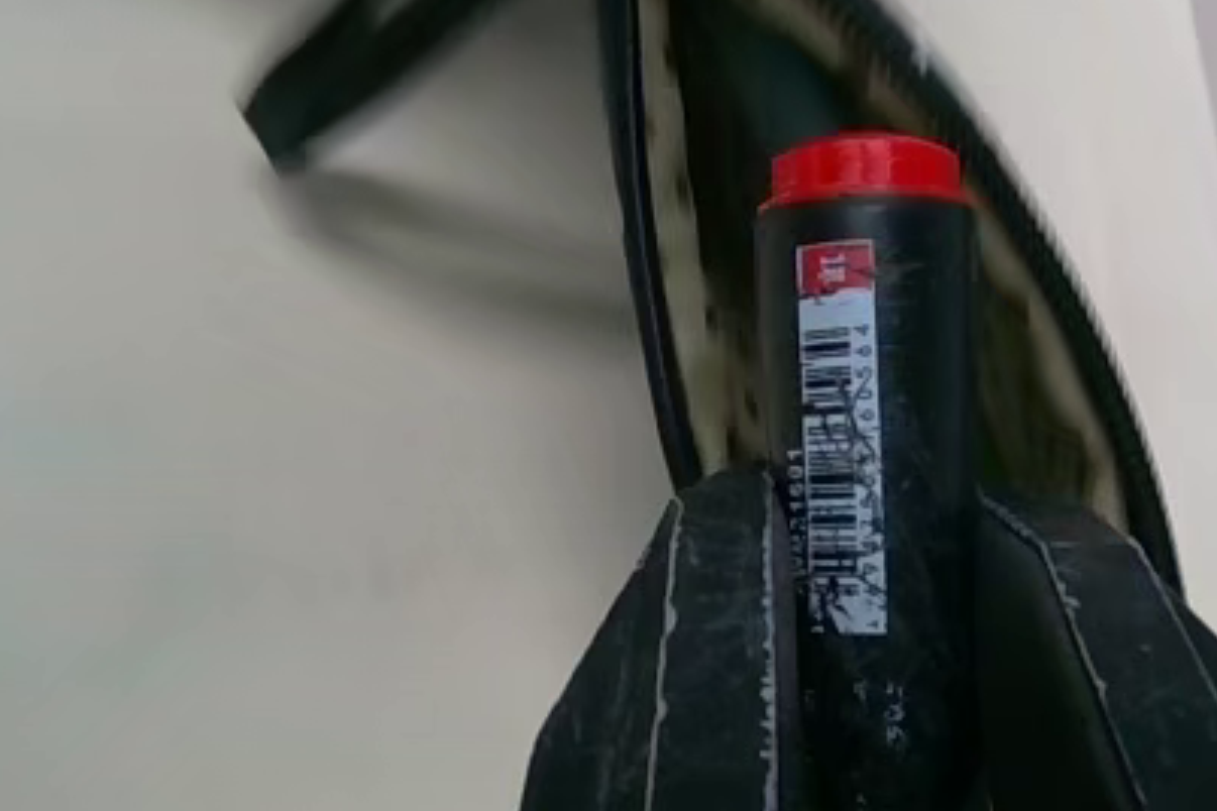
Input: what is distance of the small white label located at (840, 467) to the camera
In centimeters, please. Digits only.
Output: 9
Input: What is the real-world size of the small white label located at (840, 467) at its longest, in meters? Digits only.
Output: 0.03
